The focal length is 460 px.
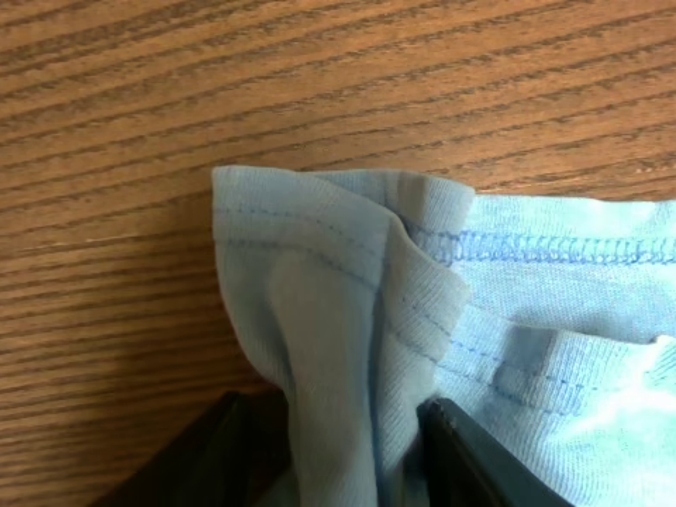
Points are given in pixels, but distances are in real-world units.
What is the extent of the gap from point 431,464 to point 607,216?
6.5cm

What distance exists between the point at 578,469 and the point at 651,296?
0.134 feet

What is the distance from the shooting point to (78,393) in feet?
0.326

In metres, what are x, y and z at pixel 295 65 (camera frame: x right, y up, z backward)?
(-0.010, 0.044, -0.106)

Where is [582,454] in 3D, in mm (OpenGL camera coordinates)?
(52, -43, -97)

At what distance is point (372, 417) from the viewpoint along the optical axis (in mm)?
92

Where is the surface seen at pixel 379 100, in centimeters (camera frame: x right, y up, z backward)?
(1.0, 3.5, -10.5)

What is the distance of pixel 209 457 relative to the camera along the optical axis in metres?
0.069

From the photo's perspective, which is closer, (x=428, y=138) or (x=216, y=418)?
(x=216, y=418)

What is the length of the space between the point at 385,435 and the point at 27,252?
0.088 meters

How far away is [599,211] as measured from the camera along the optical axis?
0.100m

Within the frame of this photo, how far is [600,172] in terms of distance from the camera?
4.09 inches

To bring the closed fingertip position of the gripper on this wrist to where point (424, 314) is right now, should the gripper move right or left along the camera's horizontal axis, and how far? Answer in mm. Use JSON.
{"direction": "right", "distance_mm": 18}

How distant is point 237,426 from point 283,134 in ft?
0.206

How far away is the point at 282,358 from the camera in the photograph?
9.5cm

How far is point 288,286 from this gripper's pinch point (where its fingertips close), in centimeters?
2.9

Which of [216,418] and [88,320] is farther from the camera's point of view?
[88,320]

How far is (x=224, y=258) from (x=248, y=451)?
0.041m

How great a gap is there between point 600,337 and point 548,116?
0.051m

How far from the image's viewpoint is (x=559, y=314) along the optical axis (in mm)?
99

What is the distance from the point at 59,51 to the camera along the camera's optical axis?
0.107 m

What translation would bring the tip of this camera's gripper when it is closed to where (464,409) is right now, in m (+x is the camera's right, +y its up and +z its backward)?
(0.028, 0.000, -0.003)

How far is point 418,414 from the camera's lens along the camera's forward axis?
9.3 centimetres

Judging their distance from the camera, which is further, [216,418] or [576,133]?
[576,133]
